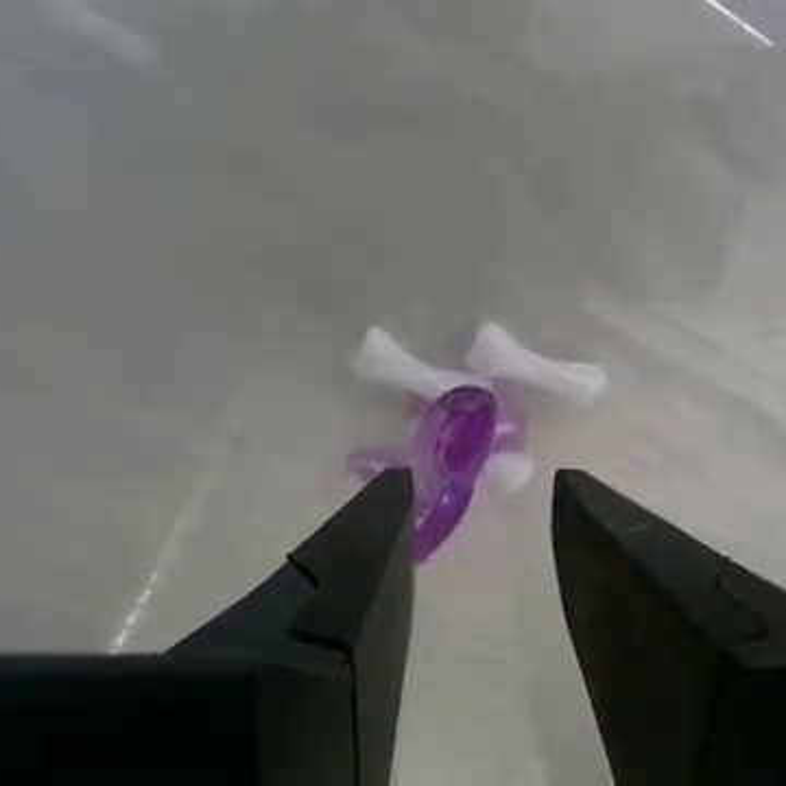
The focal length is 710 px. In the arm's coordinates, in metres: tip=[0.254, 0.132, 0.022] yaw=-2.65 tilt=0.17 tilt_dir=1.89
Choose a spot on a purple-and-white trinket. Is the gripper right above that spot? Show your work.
Purple-and-white trinket: at (459, 426)
Where the gripper would land: (496, 424)
Gap right in the image ≈ -0.007 m
Gap up in the image ≈ 0.000 m
Image right, in the arm's axes = (cos(yaw), sin(yaw)) = (cos(-2.65), sin(-2.65)) = (-0.882, -0.472)
Image up, in the arm's axes = (-sin(yaw), cos(yaw)) = (0.472, -0.882)
Move = gap right × image right + gap up × image up = -0.007 × (-0.882, -0.472) + 0.000 × (0.472, -0.882) = (0.006, 0.003) m
New position = tip + move = (0.254, 0.132) + (0.006, 0.003) = (0.260, 0.135) m
Distance to move = √(0.006² + 0.003²) = 0.007 m
Lined up (within 0.02 m)? 0.007 < 0.02, so yes
